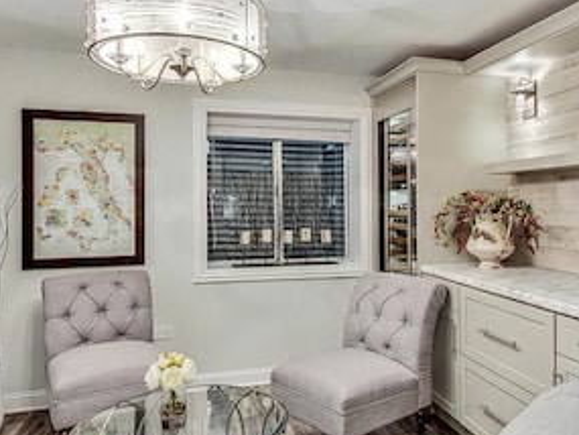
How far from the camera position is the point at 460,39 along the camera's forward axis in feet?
10.6

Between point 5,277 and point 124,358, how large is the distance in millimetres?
1221

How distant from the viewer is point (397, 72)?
3.67 meters

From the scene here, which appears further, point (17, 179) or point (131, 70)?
point (17, 179)

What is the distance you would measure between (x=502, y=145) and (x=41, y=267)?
10.2ft

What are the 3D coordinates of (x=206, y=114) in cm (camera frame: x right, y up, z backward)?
(-55, 71, -397)

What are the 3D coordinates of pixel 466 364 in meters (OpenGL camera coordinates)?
(0.99, -0.82, -2.95)

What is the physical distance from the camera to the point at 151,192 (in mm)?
3890

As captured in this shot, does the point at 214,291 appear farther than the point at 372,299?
Yes

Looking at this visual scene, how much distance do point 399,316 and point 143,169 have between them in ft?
6.48

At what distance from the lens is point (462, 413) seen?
299cm

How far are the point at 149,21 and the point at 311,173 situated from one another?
7.87 ft

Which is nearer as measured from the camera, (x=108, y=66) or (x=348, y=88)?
(x=108, y=66)

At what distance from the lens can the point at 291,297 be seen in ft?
13.3

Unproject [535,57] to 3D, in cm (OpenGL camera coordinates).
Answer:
(142, 91, -303)

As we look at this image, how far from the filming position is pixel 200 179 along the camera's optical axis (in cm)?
396

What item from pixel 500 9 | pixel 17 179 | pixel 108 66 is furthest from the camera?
pixel 17 179

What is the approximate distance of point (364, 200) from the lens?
412 centimetres

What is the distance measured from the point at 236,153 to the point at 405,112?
125 cm

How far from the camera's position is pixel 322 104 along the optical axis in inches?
161

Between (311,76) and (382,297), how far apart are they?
5.90 ft

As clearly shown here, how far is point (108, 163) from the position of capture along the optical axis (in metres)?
3.80

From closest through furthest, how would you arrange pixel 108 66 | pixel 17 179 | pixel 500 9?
1. pixel 108 66
2. pixel 500 9
3. pixel 17 179
